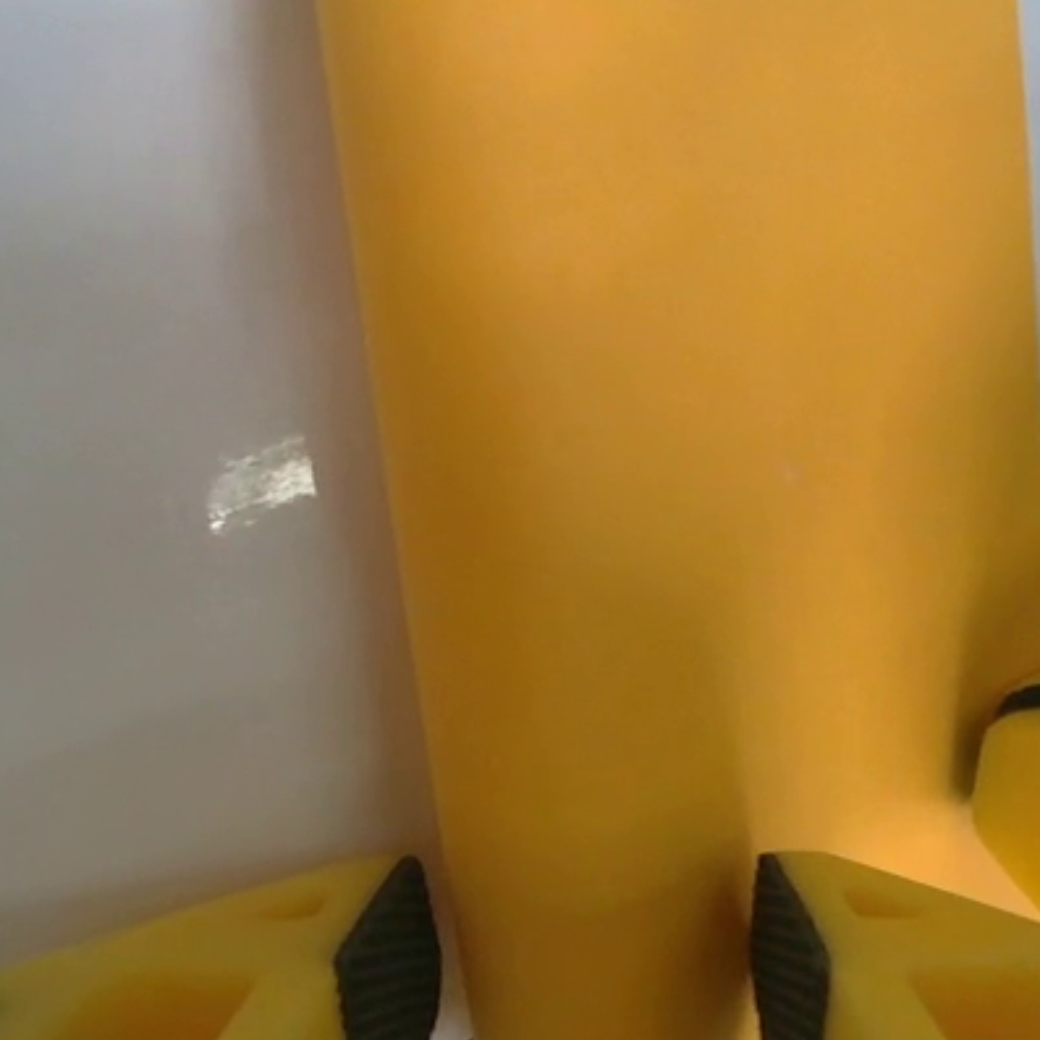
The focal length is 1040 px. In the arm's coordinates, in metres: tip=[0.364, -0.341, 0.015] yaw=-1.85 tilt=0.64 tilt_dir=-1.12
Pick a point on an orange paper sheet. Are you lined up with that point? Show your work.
Orange paper sheet: pixel (687, 148)
Spot straight below the gripper: (584, 897)
Gap right in the picture ≈ 0.010 m
Gap up in the picture ≈ 0.068 m
Picture right, in the arm's axes = (cos(yaw), sin(yaw)) = (cos(-1.85), sin(-1.85)) = (-0.276, -0.961)
Picture up, in the arm's axes = (-sin(yaw), cos(yaw)) = (0.961, -0.276)
Move = gap right · picture right + gap up · picture up = 0.010 · (-0.276, -0.961) + 0.068 · (0.961, -0.276) = (0.063, -0.028) m
New position = tip + move = (0.364, -0.341) + (0.063, -0.028) = (0.427, -0.369) m
Distance to move = √(0.063² + (-0.028)²) = 0.069 m
Lined up (within 0.02 m)? 0.069 ≥ 0.02, so no
